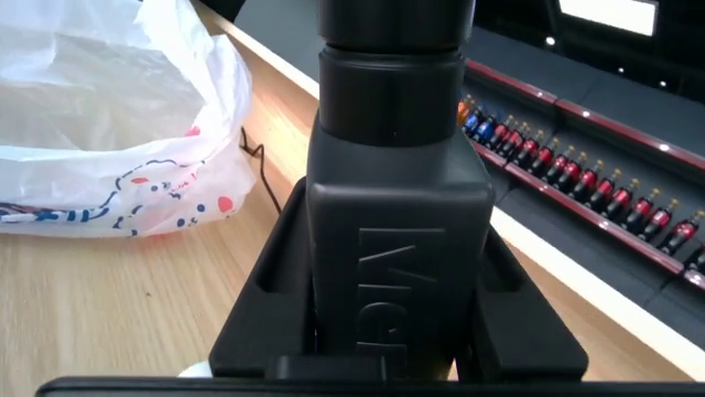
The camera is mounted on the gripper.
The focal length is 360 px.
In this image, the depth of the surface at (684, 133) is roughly 64.6 inches.
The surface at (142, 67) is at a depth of 15.4 inches.
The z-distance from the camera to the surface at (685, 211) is 58.2 inches.
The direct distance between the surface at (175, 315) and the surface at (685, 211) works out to 76.7 inches.
